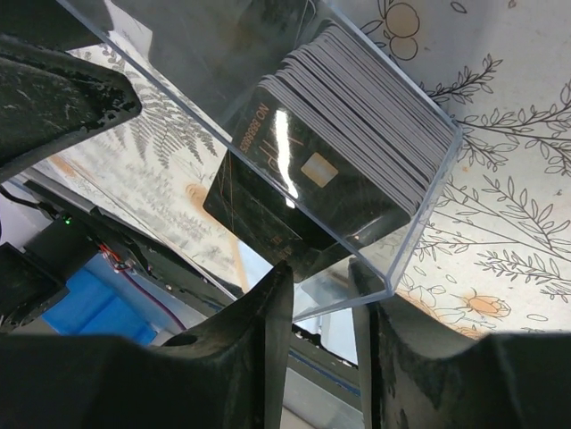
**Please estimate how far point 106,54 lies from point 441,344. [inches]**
~8.5 in

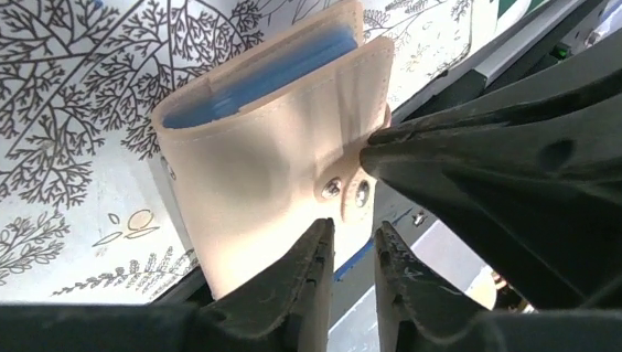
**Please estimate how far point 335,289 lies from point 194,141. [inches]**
~7.1 in

